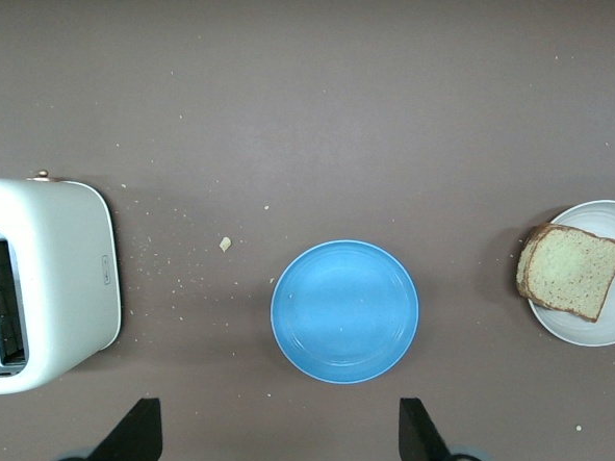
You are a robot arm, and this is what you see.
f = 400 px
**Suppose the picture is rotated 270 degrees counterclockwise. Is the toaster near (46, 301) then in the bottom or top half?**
Top

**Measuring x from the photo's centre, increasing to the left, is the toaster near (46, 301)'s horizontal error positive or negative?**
Positive

